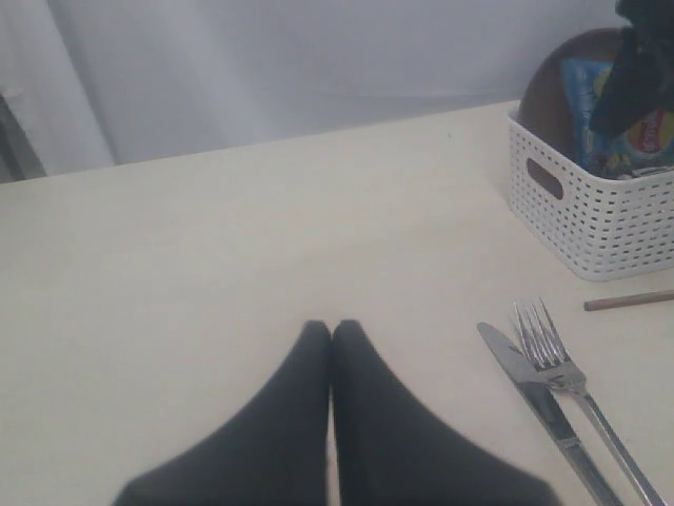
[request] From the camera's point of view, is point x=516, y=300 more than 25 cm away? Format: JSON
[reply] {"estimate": true}
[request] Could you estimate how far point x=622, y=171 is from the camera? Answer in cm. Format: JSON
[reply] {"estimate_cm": 42.9}
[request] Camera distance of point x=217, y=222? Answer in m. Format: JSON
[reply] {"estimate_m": 0.521}
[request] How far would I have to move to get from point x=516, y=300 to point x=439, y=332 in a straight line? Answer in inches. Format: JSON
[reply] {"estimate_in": 2.6}
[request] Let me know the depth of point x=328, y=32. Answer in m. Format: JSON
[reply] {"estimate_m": 0.644}
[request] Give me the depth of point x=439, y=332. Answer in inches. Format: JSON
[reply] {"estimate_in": 14.5}
